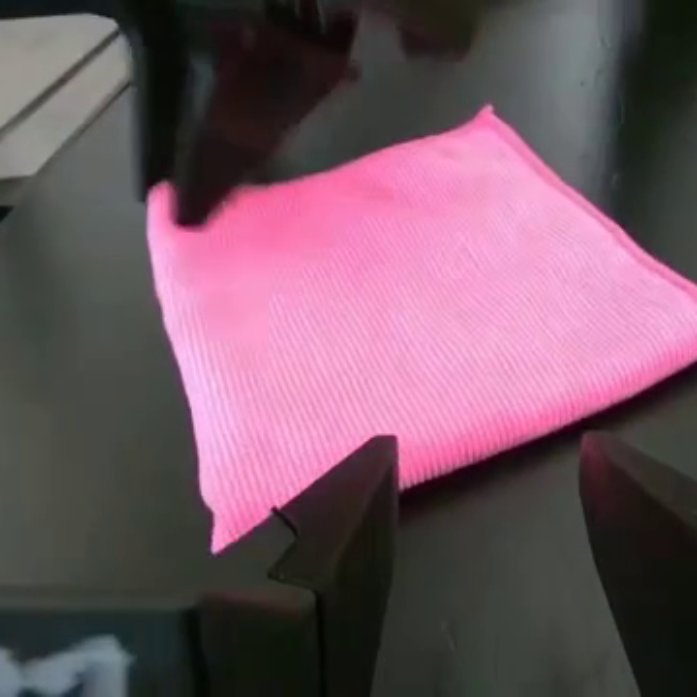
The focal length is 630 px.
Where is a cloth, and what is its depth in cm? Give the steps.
Position in the image: (409, 297)
Edge pixels: (181, 370), (650, 259)
Apparent span = sqrt((650 - 181)^2 + (370 - 259)^2) = 482 px
Real span: about 16.3 cm
Depth = focal length * real span / apparent span = 630 * 16.3 / 482 = 21.3 cm
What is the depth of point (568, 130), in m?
0.289
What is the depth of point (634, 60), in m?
0.330
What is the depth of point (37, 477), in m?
0.190
